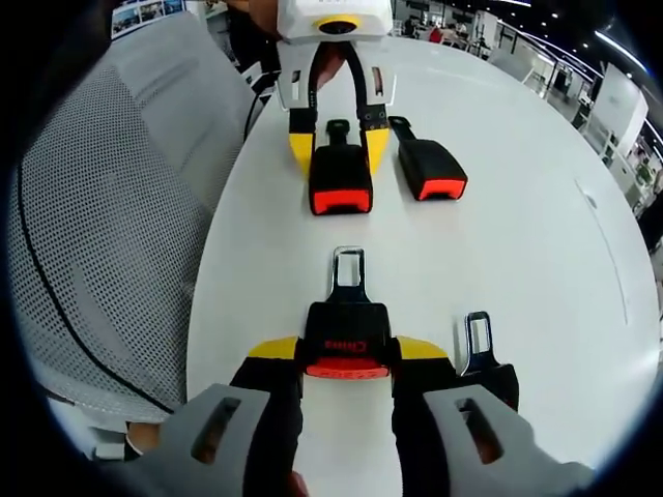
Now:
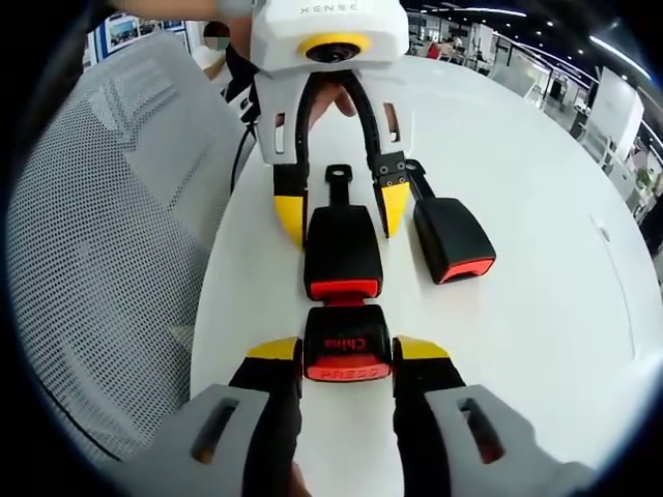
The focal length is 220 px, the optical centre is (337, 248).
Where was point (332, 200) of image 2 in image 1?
[331, 143]
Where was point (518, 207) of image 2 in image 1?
[499, 161]
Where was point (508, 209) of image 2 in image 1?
[488, 160]
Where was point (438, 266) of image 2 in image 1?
[418, 186]
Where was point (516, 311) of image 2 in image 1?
[495, 235]
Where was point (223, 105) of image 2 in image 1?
[236, 75]
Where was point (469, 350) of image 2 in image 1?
[451, 258]
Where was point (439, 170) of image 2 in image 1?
[425, 127]
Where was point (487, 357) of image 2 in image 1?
[469, 267]
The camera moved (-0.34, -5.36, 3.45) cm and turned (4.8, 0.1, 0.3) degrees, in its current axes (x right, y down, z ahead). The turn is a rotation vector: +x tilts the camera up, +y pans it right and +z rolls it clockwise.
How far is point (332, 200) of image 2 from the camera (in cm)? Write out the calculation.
Match in image 1: (331, 143)
Lens distortion: too large to triangulate
Estimated depth ≈ 20.5 cm
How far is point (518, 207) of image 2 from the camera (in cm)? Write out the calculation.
Match in image 1: (499, 161)
Lens distortion: too large to triangulate
Estimated depth ≈ 20.9 cm
